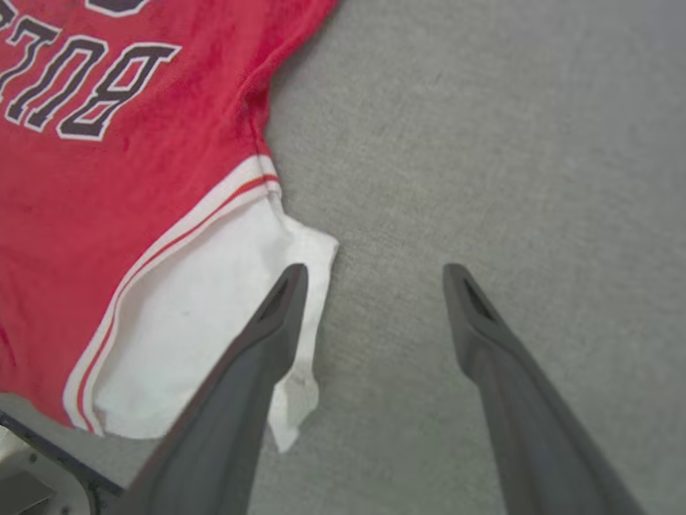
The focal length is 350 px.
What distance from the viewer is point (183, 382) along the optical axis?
16.9cm

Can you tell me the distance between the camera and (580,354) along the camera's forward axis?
0.160m

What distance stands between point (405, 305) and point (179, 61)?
173 mm

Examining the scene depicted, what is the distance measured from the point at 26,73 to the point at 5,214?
7.9 centimetres

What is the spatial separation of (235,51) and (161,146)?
64 millimetres

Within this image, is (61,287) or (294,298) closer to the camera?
(294,298)

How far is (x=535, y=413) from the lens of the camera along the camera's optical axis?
0.062m

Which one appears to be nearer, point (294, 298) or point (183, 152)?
point (294, 298)

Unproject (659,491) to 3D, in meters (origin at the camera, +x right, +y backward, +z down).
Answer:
(0.149, -0.148, 0.111)

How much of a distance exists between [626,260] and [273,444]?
0.196 meters

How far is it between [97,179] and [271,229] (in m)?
0.092

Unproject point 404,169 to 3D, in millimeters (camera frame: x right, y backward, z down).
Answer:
(31, -177, -45)

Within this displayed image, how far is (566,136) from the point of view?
17.9cm

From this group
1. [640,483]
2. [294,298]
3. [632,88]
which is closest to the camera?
[294,298]

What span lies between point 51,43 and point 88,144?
7.1cm

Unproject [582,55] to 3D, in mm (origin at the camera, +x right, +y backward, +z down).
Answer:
(139, -190, -118)

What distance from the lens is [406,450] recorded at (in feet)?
0.524

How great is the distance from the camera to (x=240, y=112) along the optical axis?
18.0 centimetres

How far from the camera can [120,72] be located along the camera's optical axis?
7.47 inches

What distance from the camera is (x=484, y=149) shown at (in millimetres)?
178

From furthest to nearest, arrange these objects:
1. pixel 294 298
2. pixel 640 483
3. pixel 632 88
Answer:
pixel 632 88
pixel 640 483
pixel 294 298

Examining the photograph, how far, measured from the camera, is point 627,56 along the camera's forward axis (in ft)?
0.624
